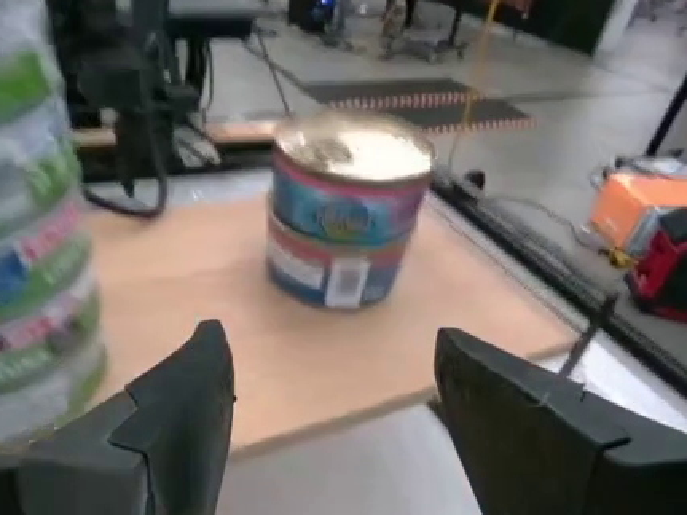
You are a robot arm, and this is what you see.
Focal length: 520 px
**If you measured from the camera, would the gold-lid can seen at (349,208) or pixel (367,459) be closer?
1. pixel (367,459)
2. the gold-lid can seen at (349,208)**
2

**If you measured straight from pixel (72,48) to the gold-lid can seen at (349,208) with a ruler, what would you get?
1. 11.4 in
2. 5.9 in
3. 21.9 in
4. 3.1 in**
1

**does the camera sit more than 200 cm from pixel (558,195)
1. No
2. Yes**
2

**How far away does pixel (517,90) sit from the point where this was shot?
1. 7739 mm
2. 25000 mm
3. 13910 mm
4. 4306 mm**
4

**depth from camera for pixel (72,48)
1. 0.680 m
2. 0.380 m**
2

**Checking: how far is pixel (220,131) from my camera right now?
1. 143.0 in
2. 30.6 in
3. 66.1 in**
2

